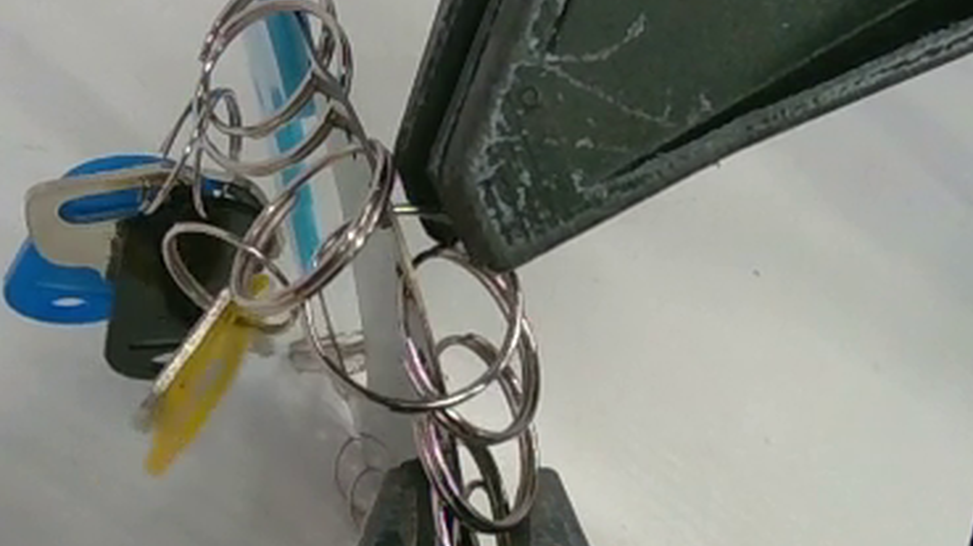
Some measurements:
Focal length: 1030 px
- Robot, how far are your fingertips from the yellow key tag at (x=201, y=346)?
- 4.4 cm
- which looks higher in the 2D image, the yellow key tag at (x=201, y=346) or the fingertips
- the yellow key tag at (x=201, y=346)
